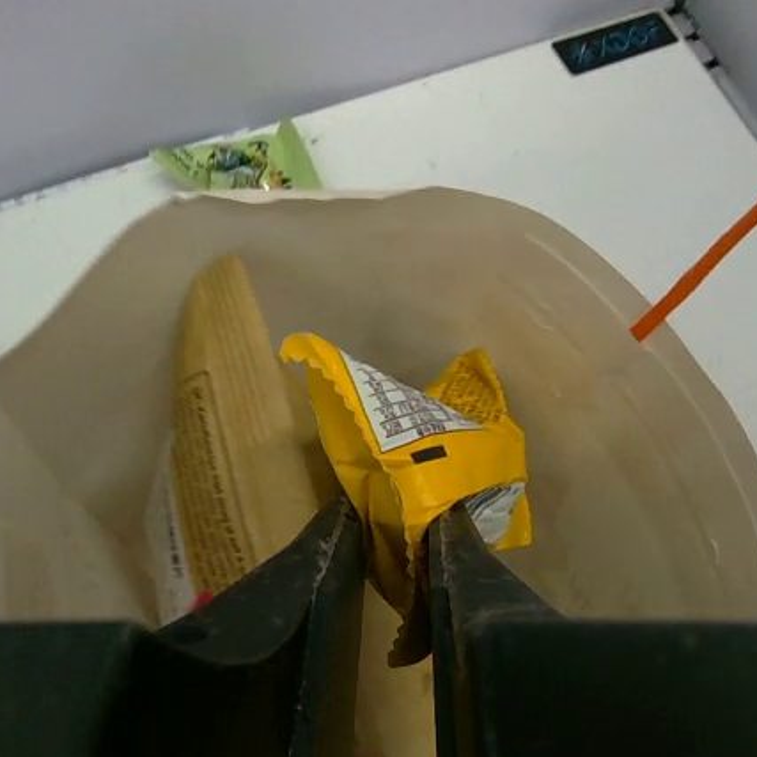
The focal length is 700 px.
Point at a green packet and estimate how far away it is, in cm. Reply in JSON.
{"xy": [272, 160], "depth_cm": 45.0}
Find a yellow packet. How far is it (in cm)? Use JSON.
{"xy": [410, 452], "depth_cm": 12.7}
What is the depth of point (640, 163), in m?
0.513
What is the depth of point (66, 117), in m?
0.394
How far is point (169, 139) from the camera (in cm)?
44.6
